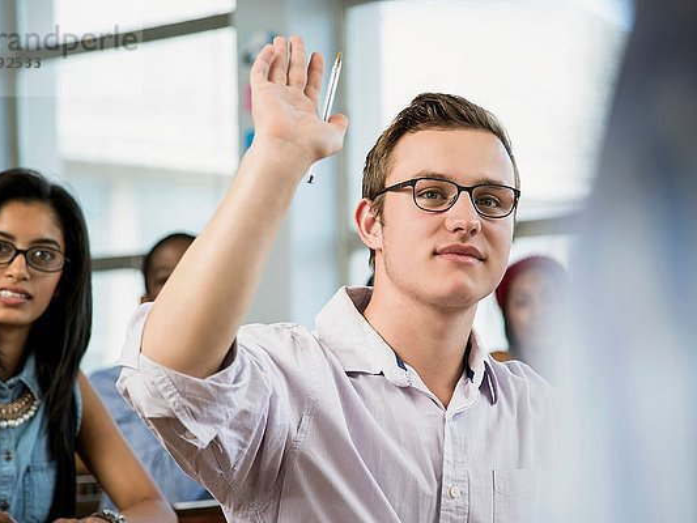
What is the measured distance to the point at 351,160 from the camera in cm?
513

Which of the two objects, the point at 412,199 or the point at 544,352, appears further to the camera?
the point at 412,199

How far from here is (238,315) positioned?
99 cm

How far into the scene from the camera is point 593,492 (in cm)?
35

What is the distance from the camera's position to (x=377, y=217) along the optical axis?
1.63 meters

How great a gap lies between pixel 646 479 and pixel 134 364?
2.37 ft

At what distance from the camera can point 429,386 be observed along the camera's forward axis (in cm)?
156

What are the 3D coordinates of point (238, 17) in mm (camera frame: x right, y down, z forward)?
(-469, -1042, 5027)

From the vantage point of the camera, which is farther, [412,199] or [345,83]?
[345,83]

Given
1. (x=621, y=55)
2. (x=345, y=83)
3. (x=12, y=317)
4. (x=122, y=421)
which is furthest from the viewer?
(x=345, y=83)

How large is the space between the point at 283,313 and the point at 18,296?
2.47 meters

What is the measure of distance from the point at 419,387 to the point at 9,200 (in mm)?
1301

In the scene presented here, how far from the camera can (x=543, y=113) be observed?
1.19 feet

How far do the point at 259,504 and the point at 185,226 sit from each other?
423cm

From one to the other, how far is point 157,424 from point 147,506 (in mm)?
1321

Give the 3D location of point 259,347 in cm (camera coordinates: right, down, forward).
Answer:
(-10, 10, 132)

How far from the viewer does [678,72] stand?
33 centimetres

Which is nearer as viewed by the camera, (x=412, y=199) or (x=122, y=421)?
(x=412, y=199)

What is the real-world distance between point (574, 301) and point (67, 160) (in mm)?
5746

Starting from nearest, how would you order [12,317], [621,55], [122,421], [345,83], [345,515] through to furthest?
[621,55] < [345,515] < [12,317] < [122,421] < [345,83]

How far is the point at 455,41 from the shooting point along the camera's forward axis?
190 inches

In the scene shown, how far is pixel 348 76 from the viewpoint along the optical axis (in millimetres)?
5145

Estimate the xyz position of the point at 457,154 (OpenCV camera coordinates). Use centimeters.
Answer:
(14, -14, 156)
